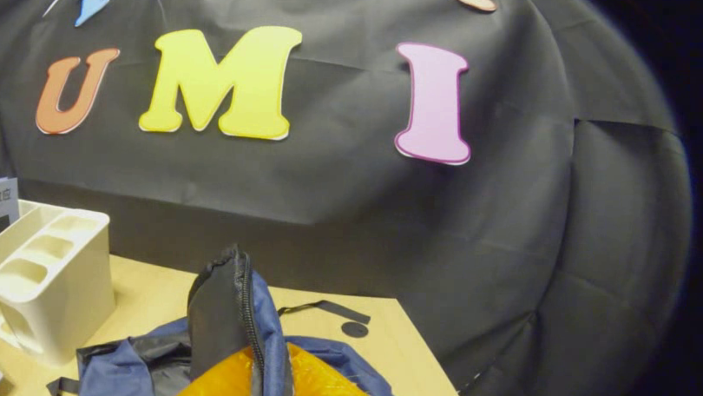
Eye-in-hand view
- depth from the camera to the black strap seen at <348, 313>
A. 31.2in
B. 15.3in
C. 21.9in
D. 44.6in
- C
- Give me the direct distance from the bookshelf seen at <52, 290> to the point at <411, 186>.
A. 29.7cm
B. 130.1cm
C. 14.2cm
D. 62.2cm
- D
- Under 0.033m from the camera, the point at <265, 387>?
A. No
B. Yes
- A
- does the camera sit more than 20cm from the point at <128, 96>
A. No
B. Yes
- B
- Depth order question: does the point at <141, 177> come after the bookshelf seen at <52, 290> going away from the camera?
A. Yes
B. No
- A
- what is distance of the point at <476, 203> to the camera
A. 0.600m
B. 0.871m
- A
